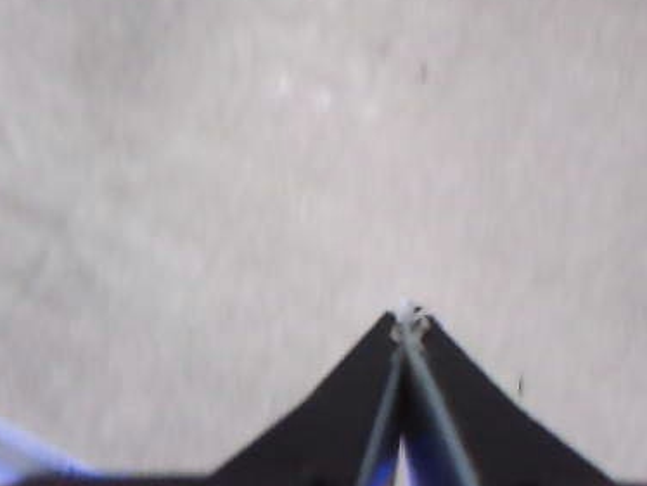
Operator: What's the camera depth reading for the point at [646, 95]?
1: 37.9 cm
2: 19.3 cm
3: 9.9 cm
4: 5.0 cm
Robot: 1
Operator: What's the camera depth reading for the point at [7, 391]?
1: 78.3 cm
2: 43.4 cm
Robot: 2
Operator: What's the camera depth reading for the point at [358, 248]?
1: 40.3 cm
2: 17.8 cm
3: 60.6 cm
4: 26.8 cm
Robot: 1
